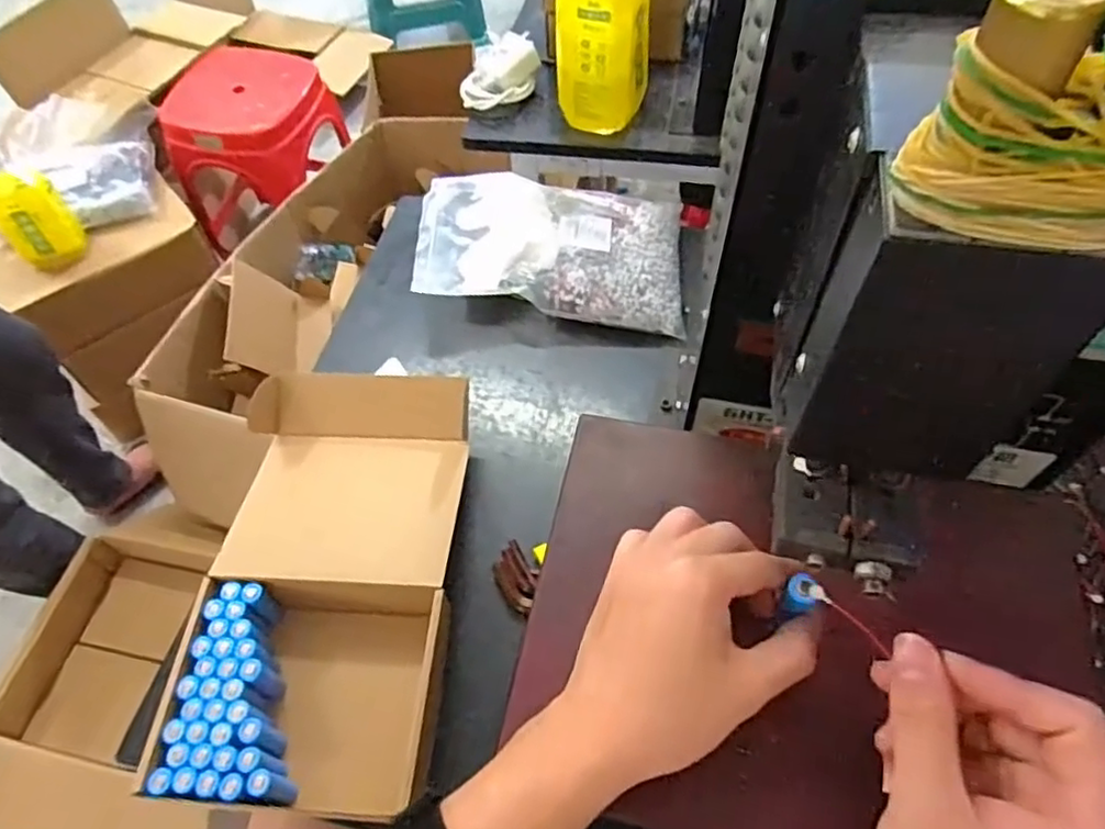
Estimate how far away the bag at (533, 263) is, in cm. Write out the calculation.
Endpoints: (418, 225), (679, 271)
True span ≈ 25.0 cm
Span in the image = sqrt((679 - 418)^2 + (271 - 225)^2) = 265 px
Focal length ≈ 700 px
Distance = focal length * true span / span in the image = 700 * 25.0 / 265 = 66.0 cm
